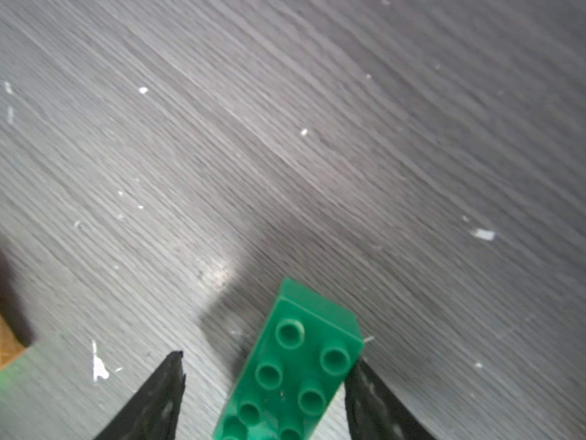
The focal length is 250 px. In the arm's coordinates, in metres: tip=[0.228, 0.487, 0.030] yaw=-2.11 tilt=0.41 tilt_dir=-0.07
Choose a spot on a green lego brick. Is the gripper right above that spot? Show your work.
Green lego brick: pixel (307, 349)
Going straight down, the gripper lands at: (268, 362)
Gap right in the image ≈ 0.015 m
Gap up in the image ≈ 0.014 m
Image right, in the arm's axes = (cos(yaw), sin(yaw)) = (cos(-2.11), sin(-2.11)) = (-0.513, -0.858)
Image up, in the arm's axes = (-sin(yaw), cos(yaw)) = (0.858, -0.513)
Move = gap right * image right + gap up * image up = 0.015 * (-0.513, -0.858) + 0.014 * (0.858, -0.513) = (0.004, -0.020) m
Target = tip + move = (0.228, 0.487) + (0.004, -0.020) = (0.232, 0.467) m
Length of the move = sqrt(0.004^2 + (-0.020)^2) = 0.02040 m
Lined up (within 0.02 m)? 0.02040 >= 0.02, so no
